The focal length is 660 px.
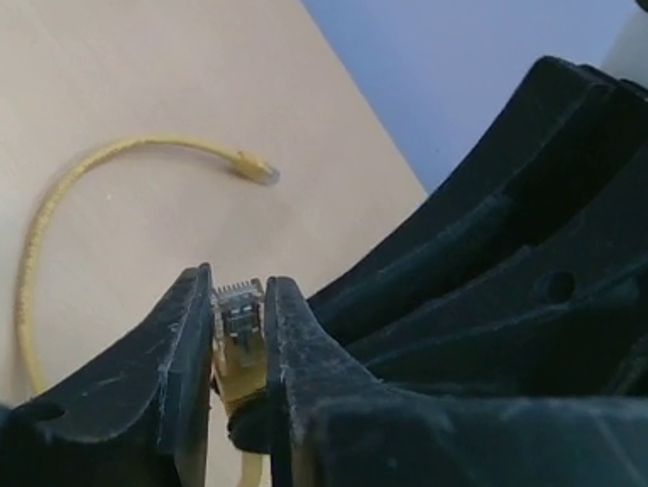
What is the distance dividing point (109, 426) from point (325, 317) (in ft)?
0.324

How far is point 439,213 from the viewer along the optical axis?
170mm

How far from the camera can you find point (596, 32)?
56.1 centimetres

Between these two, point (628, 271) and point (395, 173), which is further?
point (395, 173)

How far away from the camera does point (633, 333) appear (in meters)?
0.142

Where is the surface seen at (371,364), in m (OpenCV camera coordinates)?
(0.010, 0.026, 0.147)

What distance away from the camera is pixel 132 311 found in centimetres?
32.7

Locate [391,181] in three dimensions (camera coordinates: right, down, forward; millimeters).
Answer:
(59, -56, 597)

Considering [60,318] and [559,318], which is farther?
[60,318]

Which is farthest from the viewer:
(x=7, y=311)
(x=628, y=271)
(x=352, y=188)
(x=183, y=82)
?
(x=352, y=188)

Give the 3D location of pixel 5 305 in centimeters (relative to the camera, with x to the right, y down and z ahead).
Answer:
(-13.7, 2.7, 27.6)

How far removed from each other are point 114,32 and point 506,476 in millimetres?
402

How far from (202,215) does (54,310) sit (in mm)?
119

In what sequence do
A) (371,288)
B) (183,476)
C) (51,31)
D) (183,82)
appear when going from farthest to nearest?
(183,82)
(51,31)
(371,288)
(183,476)

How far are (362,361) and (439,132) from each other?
1.745 feet

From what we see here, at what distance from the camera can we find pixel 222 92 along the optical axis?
0.448 meters

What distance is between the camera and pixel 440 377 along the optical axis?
14.6 cm

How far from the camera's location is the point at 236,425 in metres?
0.147

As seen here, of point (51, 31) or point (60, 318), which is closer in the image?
point (60, 318)

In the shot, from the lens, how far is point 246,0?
515mm

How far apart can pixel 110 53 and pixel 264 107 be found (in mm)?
133

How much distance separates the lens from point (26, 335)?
0.277m

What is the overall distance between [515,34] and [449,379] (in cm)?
50.2
